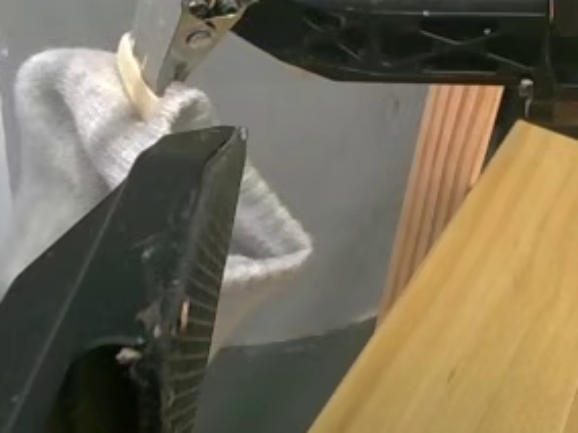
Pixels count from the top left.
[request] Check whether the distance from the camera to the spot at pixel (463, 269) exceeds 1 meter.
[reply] no
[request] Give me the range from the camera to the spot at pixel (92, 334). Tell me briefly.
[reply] Depth: 0.066 meters.
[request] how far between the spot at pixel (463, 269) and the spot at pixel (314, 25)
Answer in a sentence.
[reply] The distance is about 0.356 meters.
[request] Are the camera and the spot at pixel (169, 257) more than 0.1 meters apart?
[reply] no
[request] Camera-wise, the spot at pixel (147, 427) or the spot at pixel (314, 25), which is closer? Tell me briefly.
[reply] Should be the spot at pixel (147, 427).
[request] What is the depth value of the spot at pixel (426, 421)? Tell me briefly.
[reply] Roughly 0.391 meters.
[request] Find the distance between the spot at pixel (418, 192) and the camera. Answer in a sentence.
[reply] It's about 0.571 meters away.
